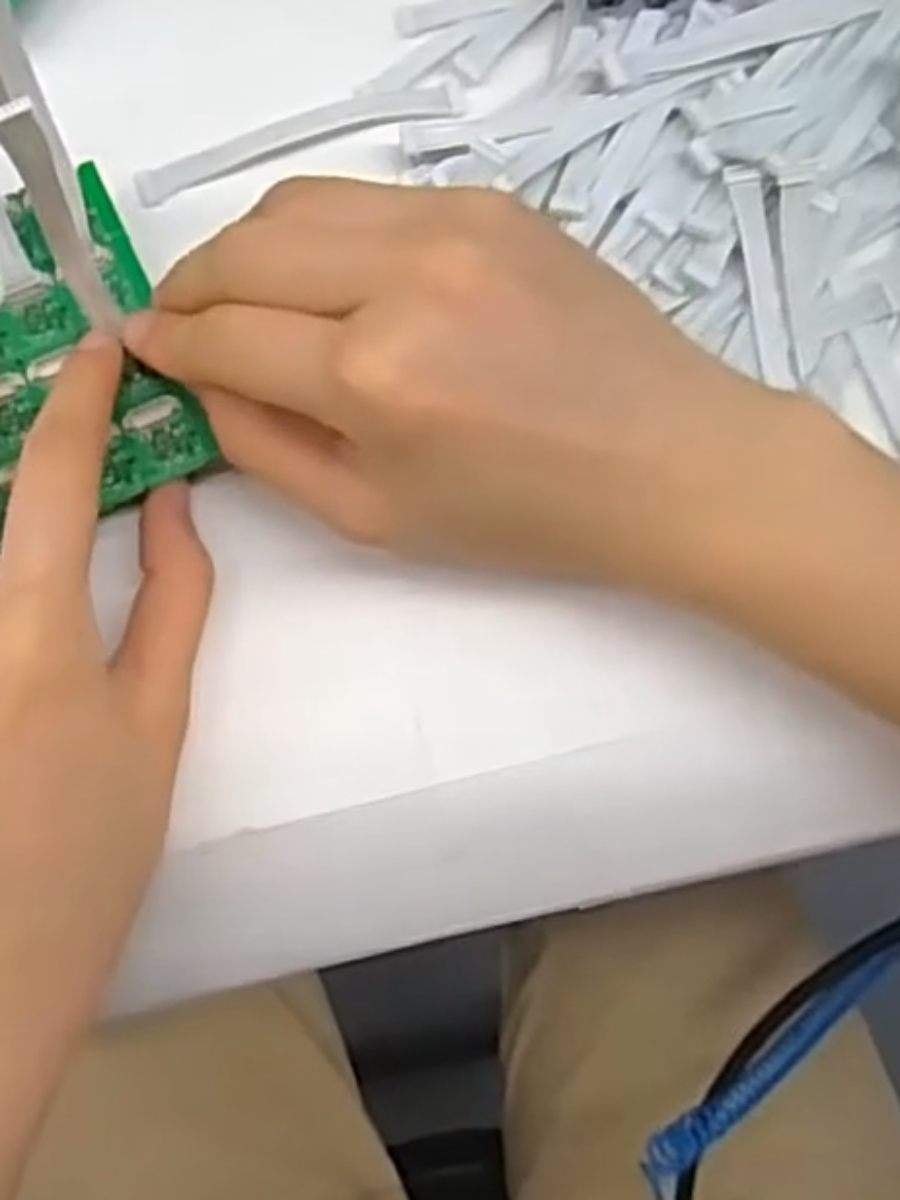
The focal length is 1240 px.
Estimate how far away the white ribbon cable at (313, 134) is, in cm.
33.2
